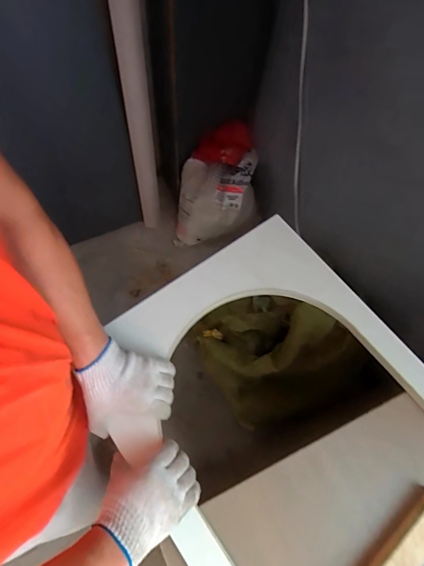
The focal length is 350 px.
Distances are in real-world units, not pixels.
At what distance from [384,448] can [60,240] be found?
57.3cm

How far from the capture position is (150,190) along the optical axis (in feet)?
4.969

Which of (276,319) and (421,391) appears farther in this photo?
(276,319)

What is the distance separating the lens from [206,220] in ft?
4.780

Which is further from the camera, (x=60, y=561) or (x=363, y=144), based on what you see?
(x=363, y=144)

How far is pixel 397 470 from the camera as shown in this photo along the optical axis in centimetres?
54.4

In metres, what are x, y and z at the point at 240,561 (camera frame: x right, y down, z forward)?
(0.041, 0.397, 0.499)

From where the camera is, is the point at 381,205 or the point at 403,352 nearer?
the point at 403,352

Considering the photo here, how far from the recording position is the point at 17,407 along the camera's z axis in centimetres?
32.7

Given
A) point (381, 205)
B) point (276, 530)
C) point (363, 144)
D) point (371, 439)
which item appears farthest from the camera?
point (381, 205)

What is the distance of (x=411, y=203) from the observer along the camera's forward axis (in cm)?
111.3

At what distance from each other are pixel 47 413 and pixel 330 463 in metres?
0.415

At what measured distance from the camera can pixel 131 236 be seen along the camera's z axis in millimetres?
1532

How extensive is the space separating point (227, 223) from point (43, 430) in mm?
1168

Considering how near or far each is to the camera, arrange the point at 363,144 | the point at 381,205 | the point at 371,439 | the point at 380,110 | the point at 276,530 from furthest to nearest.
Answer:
the point at 381,205
the point at 363,144
the point at 380,110
the point at 371,439
the point at 276,530

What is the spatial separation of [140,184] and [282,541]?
1.297 metres

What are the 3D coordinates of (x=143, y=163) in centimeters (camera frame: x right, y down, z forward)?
(-27.3, -47.3, 139.2)

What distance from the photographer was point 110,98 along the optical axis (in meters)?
1.180

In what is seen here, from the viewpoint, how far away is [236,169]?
1354 mm

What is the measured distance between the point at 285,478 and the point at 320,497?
0.180 ft

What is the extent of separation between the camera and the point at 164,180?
160.6 centimetres

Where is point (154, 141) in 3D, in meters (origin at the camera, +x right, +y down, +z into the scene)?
(-0.223, -0.550, 1.364)

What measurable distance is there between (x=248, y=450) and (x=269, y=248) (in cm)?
86.9
